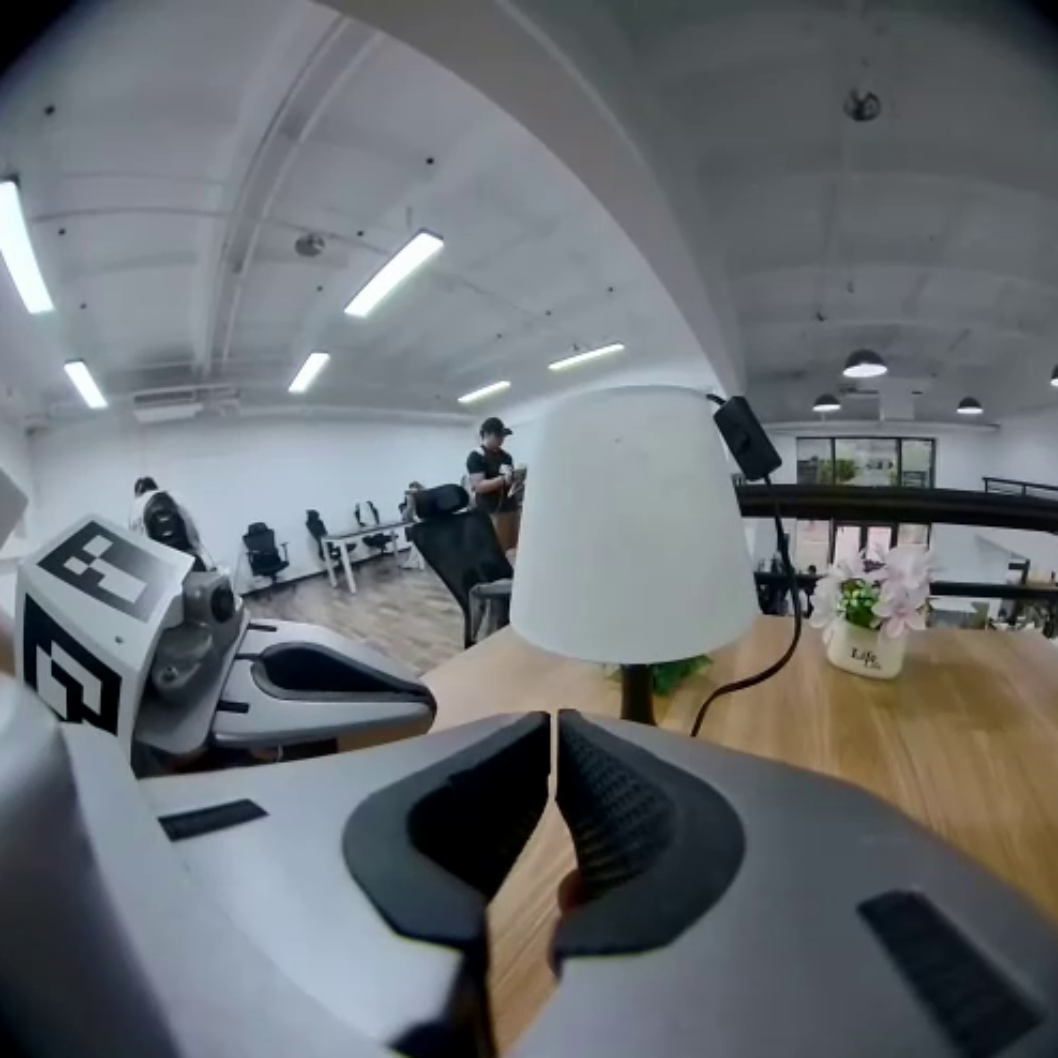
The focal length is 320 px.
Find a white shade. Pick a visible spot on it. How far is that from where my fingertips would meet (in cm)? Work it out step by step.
Where the fingertips would meet: at (536, 703), depth ≈ 10.7 cm
White shade: at (635, 562), depth ≈ 19.8 cm
Ahead = object depth − fingertip depth = 19.8 − 10.7 = 9.1 cm
Right of the fingertips ≈ 5.5 cm
Down from the fingertips ≈ -4.6 cm
Distance = √(ahead² + right² + down²) = √(9.1² + 5.5² + (-4.6)²) = 11.6 cm
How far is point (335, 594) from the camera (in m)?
3.98
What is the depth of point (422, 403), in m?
6.07
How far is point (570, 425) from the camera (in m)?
0.21
